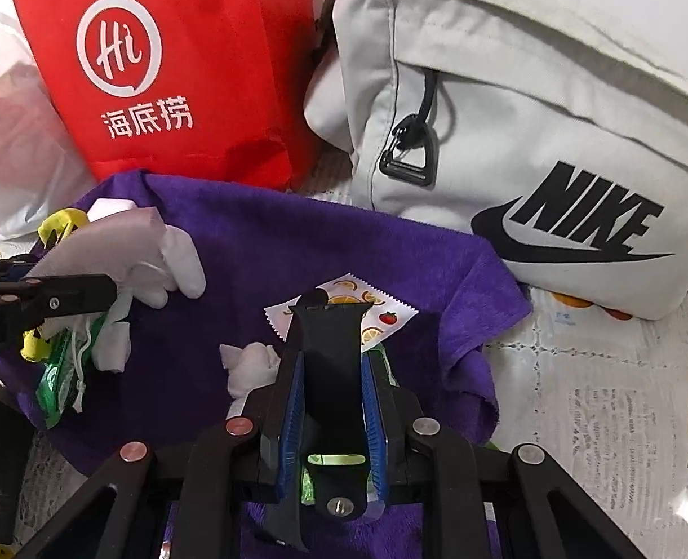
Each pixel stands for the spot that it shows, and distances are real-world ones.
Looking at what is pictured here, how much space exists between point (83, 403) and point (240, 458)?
0.179 metres

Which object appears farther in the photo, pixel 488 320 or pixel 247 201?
pixel 247 201

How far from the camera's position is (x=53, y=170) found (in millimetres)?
251

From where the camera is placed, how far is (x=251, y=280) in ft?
0.736

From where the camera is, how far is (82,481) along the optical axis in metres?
0.143

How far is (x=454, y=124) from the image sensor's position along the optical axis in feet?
0.528

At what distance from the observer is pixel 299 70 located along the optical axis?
0.222 m

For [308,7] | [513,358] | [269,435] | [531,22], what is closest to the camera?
[269,435]

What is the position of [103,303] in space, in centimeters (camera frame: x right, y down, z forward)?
(-11.6, 1.2, 13.9)

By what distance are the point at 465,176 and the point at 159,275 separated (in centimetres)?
18.8

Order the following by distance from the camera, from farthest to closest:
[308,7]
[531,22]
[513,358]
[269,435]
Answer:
[308,7] > [513,358] > [531,22] > [269,435]

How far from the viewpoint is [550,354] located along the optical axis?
188mm

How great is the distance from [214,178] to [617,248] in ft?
0.955

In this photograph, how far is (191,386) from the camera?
0.182 m

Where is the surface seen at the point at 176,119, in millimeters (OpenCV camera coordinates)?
(-123, -118, 216)

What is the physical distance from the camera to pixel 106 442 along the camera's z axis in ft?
0.514

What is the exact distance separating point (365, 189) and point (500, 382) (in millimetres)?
143

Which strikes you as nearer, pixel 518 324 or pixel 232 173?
pixel 518 324

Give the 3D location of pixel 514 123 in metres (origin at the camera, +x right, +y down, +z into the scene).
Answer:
(0.085, -0.076, 0.145)

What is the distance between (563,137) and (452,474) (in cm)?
16.1

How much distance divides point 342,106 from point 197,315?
166 mm

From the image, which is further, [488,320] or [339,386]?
[488,320]

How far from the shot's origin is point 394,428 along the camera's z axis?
0.260ft
